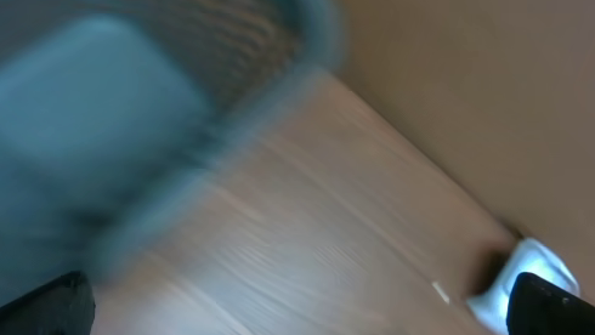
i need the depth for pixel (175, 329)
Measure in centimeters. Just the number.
46.9
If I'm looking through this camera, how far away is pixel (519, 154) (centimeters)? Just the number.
54.5
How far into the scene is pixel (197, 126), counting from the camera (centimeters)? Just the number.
50.2
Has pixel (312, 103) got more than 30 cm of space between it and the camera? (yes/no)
yes
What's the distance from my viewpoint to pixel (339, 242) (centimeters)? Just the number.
56.8
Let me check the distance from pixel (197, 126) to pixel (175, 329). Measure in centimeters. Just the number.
24.6
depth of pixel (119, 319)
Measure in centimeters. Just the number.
7.3
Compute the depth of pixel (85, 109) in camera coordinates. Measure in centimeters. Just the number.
46.5
